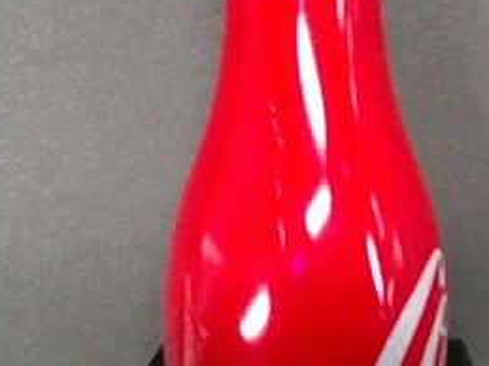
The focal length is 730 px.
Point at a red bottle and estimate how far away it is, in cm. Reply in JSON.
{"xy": [306, 280], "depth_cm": 11.0}
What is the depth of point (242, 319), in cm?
11.1
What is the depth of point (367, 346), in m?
0.111
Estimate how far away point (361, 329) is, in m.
0.111
